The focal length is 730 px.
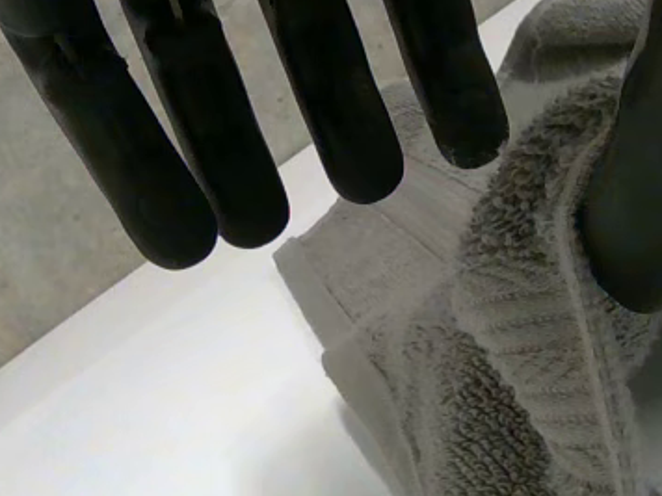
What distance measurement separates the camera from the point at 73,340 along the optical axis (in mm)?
611

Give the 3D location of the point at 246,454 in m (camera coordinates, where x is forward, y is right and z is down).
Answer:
(0.322, -0.037, 0.091)

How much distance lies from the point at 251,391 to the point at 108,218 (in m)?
0.354

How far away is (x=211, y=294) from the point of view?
516mm

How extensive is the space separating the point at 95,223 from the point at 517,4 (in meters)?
0.450

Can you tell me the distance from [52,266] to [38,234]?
0.031 metres

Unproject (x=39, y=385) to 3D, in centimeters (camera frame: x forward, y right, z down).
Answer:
(57.1, -22.2, 10.5)

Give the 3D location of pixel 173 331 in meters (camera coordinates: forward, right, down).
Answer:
(0.499, -0.105, 0.056)

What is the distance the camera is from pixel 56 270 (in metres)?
0.665

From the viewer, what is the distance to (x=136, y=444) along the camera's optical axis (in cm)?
39.4

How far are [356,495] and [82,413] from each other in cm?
27.9

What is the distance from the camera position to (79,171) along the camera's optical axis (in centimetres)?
65.1

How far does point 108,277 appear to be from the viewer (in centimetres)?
67.9

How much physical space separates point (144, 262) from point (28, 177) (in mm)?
121

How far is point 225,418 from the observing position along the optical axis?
0.359 metres

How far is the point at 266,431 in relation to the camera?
327 millimetres

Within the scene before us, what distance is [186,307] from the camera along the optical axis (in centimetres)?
52.2
